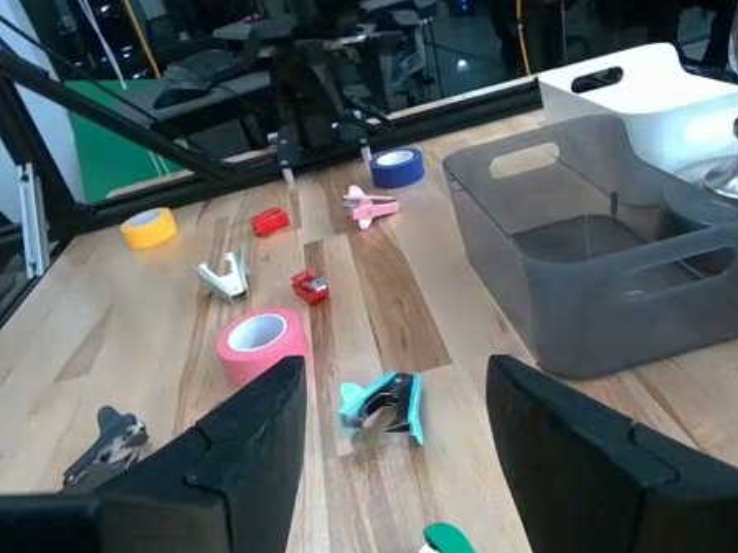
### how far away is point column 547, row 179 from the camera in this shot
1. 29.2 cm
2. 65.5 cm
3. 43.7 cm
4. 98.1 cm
3

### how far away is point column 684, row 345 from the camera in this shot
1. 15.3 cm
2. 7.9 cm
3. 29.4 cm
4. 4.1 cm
3

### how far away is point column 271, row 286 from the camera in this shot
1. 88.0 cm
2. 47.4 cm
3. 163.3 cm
2

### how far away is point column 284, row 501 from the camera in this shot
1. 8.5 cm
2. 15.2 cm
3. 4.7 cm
1

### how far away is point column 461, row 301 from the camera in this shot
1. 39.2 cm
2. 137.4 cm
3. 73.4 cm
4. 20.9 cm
1

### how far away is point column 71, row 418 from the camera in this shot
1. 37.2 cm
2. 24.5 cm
1

